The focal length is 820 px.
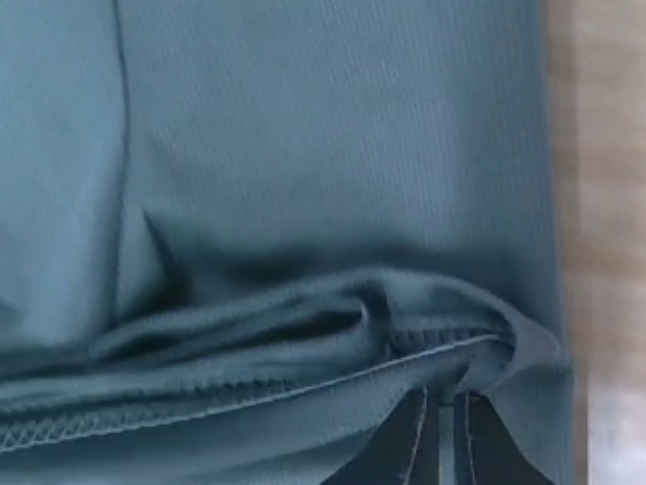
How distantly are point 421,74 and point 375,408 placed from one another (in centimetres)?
6.4

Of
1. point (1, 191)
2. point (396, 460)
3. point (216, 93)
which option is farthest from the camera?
point (1, 191)

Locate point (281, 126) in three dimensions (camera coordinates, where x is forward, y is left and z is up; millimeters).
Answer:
(161, 7, 22)

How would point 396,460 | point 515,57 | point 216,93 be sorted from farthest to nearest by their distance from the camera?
point 216,93 > point 515,57 > point 396,460

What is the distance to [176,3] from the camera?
0.164m

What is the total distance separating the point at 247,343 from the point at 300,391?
0.015 metres

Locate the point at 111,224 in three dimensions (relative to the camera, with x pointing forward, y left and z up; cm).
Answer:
(17.6, 4.2, 0.3)

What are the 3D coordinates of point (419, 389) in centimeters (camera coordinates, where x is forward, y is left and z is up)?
(14.6, -1.7, -2.7)

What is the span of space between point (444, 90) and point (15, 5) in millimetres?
88

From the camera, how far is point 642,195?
0.142 m

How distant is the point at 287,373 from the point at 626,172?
0.076 meters

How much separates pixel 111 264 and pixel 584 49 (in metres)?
0.103

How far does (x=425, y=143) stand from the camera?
152mm

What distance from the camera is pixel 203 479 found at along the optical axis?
0.183 m

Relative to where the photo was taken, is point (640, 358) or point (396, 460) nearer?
point (396, 460)

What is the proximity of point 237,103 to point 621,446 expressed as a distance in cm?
10.1

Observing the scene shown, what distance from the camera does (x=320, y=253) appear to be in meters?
0.163

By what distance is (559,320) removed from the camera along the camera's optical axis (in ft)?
0.490

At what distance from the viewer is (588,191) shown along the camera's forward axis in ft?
0.479

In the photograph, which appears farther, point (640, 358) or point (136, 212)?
point (136, 212)

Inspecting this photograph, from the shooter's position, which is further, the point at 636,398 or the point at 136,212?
the point at 136,212

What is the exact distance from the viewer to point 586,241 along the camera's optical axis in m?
0.148

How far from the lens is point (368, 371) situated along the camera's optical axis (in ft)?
0.519
